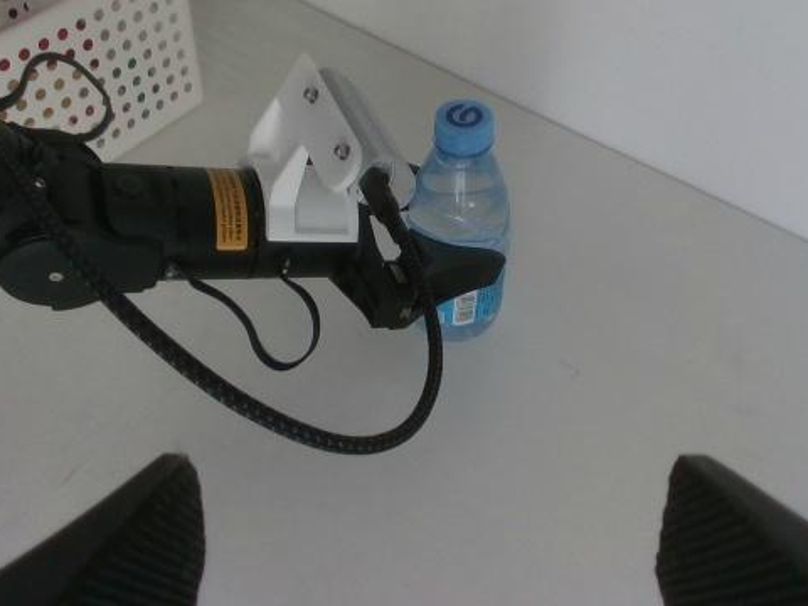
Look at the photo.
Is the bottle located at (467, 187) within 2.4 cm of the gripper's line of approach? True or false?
false
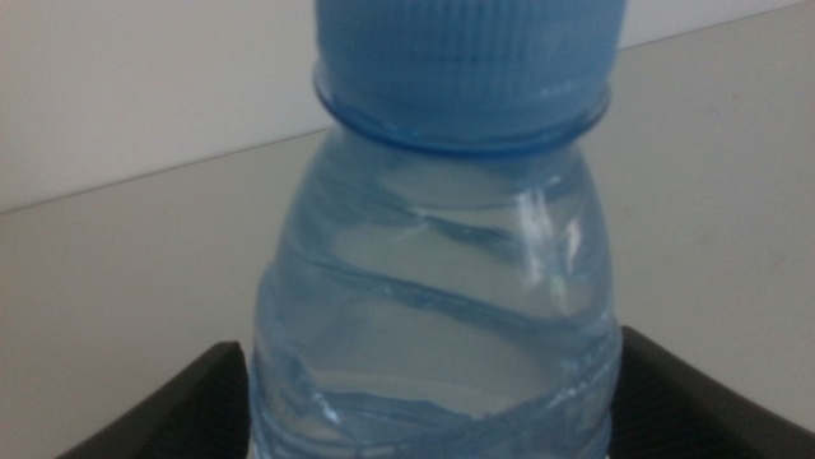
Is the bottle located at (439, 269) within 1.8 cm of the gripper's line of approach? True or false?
false
